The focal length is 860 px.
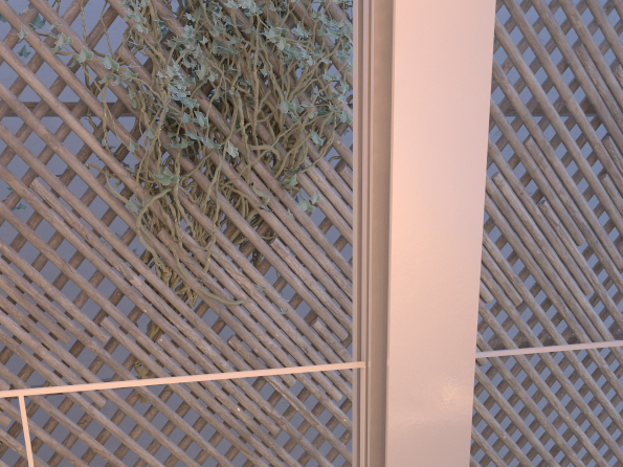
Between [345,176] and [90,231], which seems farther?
[345,176]

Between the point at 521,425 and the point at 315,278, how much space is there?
40.8 inches

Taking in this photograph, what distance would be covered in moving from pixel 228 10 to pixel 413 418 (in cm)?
184

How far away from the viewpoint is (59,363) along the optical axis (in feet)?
8.95

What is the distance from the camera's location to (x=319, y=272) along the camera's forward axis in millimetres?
3103

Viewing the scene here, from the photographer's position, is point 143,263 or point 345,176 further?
point 345,176

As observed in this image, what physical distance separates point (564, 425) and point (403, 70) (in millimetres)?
3969

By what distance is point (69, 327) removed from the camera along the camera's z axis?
2.75 meters

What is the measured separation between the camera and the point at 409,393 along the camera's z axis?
143cm

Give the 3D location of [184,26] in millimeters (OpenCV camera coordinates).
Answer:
(-374, -542, 2985)

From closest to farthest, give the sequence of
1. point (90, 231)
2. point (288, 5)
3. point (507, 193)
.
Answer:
1. point (90, 231)
2. point (288, 5)
3. point (507, 193)

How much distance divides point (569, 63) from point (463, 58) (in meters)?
2.18

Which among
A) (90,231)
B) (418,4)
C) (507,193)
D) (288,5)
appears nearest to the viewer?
(418,4)

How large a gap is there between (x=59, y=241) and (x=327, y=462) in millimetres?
1146

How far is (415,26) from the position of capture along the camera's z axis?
1.44 metres

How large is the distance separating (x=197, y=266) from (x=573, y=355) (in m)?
1.54

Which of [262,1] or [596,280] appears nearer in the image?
[262,1]

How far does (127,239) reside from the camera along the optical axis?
114 inches

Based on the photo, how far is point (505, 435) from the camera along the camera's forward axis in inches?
135

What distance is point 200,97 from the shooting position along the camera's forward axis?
2.96 meters

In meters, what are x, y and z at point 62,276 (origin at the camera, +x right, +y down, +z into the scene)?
(-0.76, 0.11, 2.81)

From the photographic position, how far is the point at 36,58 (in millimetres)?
2824

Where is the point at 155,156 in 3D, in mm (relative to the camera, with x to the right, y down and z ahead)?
(-473, -215, 2951)
